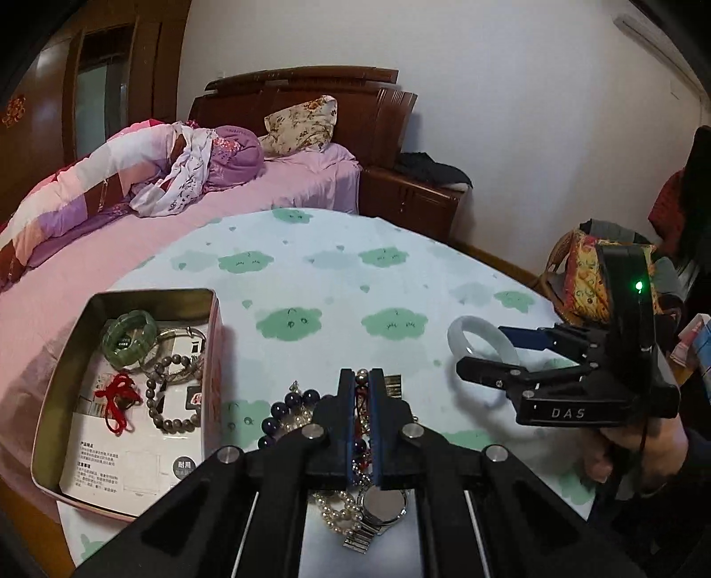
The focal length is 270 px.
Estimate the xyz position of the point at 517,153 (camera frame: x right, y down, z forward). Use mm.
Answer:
(893, -857, 1161)

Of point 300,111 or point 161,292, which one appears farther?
point 300,111

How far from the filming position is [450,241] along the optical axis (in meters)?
1.635

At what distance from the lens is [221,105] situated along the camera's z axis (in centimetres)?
153.9

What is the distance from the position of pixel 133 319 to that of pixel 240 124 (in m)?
1.989

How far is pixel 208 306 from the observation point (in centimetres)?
22.6

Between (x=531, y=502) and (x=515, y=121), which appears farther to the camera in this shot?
(x=515, y=121)

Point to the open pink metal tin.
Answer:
(213, 356)

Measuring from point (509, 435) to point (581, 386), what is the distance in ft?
0.328

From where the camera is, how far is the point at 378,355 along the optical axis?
24.4cm

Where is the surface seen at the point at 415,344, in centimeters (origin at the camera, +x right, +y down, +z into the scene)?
(5.5, 3.6, 25.9)

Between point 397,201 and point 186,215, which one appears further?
point 397,201

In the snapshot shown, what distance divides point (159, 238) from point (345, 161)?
3.357 ft

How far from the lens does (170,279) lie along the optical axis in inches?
10.66

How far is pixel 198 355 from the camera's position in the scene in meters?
0.209

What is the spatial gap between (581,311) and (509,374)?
0.840 m

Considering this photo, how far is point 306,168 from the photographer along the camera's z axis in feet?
3.842

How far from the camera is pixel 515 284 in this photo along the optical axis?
0.348 metres
